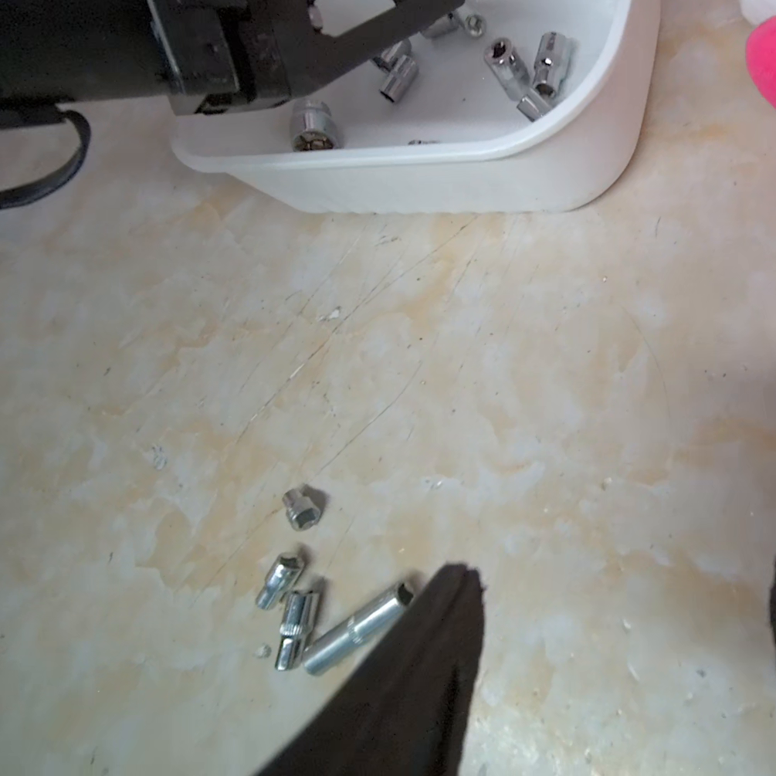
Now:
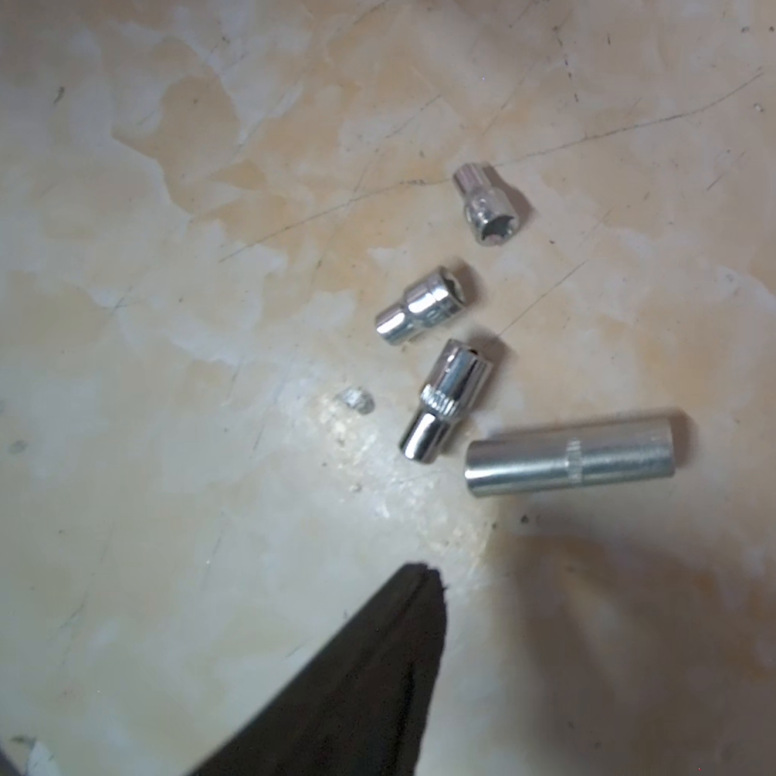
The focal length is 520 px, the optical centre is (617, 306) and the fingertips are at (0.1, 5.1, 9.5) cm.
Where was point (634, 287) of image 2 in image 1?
[383, 512]
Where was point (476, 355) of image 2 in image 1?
[307, 594]
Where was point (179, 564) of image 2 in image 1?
out of view
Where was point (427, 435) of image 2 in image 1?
[290, 652]
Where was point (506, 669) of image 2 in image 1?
out of view
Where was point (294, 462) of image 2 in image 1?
[236, 707]
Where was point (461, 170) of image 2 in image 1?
[285, 496]
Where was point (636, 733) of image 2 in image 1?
out of view
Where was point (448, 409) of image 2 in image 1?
[296, 631]
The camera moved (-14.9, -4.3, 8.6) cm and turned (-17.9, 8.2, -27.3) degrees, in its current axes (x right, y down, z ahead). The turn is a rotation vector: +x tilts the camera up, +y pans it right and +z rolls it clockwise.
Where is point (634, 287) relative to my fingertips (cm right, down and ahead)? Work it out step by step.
In image 1: (383, 512)
Lens distortion: small
With the camera's turn undone = (383, 512) rotated by (17.9, -8.2, 27.3) degrees = (265, 204)
Disparity in x = 265 - 634 = -369 px
Pixels from centre = 265 - 617 = -352 px
Depth = (focal length * move right - pixels from centre * move ahead) / disparity = (520 * (-14.9) - (-352) * 8.6) / (-369) = (-7748 - (-3027.2)) / (-369) = -4720.8 / (-369) = 12.8 cm
Right of the camera = (x - centre x) * depth / focal length = (634 - 617) * 12.8 / 520 = 0.4 cm
Down from the camera = (y - centre y) * depth / focal length = (287 - 306) * 12.8 / 520 = -0.5 cm
From the fingertips = (right, down, depth) - fingertips = (0.4, -0.5, 12.8) - (0.1, 5.1, 9.5) = (0.3, -5.6, 3.3) cm
Between the fingers? no
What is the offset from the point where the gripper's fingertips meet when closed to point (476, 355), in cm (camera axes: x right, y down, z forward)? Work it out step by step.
In image 1: (307, 594)
Lens distortion: small
With the camera's turn undone = (307, 594) rotated by (17.9, -8.2, 27.3) degrees = (159, 243)
Disparity in x = 159 - 476 = -317 px
Pixels from centre = 159 - 617 = -458 px
Depth = (focal length * move right - pixels from centre * move ahead) / disparity = (520 * (-14.9) - (-458) * 8.6) / (-317) = (-7748 - (-3938.8)) / (-317) = -3809.2 / (-317) = 12.0 cm
Right of the camera = (x - centre x) * depth / focal length = (476 - 617) * 12.0 / 520 = -3.3 cm
Down from the camera = (y - centre y) * depth / focal length = (355 - 306) * 12.0 / 520 = 1.1 cm
From the fingertips = (right, down, depth) - fingertips = (-3.3, 1.1, 12.0) - (0.1, 5.1, 9.5) = (-3.4, -4.0, 2.5) cm
Between the fingers? no
